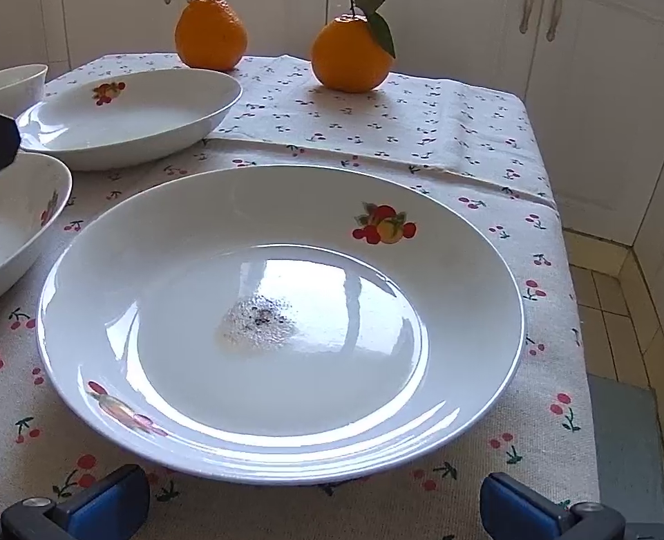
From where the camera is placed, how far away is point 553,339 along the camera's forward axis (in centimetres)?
22.0

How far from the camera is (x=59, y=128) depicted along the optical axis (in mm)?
381

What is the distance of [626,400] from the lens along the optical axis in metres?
0.913

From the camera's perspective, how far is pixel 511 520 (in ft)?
0.342

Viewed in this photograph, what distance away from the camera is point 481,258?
0.214 metres

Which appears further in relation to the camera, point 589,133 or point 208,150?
point 589,133

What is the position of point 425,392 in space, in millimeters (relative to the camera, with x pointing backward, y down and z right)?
(-176, 42, 33)

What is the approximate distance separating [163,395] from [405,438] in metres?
0.088

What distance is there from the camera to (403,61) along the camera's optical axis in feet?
3.688

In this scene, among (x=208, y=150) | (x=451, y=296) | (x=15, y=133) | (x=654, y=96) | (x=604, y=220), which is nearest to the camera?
(x=15, y=133)

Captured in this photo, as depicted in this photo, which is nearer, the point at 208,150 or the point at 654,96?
the point at 208,150

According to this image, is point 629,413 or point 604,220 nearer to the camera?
point 629,413

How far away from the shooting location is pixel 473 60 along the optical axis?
3.544 ft

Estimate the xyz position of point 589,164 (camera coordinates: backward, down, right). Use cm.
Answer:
(-113.4, -27.7, 62.4)

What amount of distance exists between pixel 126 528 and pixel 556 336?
0.643ft

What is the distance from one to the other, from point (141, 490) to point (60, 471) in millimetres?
47

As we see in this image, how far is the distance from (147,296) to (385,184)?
4.98 inches

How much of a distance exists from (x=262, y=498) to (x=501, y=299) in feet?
0.379

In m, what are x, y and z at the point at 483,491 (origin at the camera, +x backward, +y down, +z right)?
(-0.126, 0.059, 0.042)

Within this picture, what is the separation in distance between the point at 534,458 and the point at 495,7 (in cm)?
109.5

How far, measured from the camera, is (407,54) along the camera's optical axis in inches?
43.80

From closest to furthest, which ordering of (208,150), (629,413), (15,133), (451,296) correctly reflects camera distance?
(15,133) → (451,296) → (208,150) → (629,413)

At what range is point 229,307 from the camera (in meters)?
0.218
